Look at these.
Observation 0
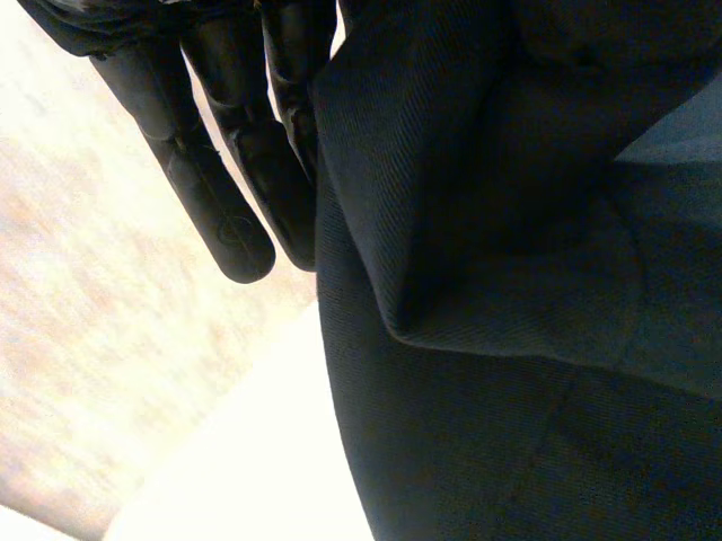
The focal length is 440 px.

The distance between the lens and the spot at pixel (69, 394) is 635 millimetres.
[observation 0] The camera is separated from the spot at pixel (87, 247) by 617 millimetres.
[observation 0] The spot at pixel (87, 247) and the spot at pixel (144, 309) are 117 millimetres apart.
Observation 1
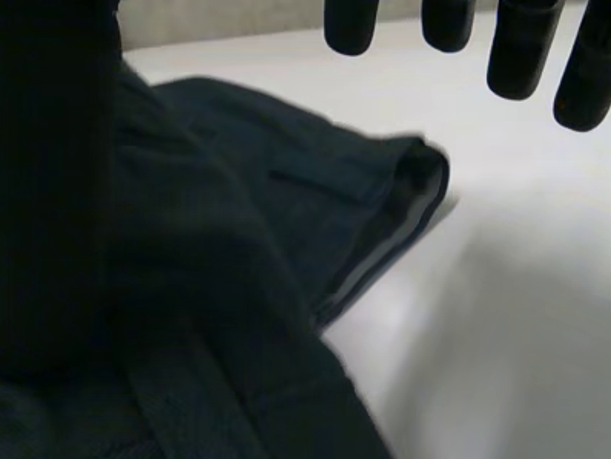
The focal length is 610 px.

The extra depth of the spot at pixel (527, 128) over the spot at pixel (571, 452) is 187 millimetres.
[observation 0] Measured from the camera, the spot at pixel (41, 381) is 616 millimetres away.
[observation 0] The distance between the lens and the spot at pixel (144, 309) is 663 millimetres.
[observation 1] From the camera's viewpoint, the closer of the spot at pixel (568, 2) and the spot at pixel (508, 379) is the spot at pixel (508, 379).
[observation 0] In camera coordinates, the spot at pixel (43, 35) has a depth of 558 millimetres.
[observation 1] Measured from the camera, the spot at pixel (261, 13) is 790 millimetres away.
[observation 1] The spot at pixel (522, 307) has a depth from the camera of 196 millimetres.
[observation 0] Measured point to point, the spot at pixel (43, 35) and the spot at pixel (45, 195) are 201 millimetres apart.
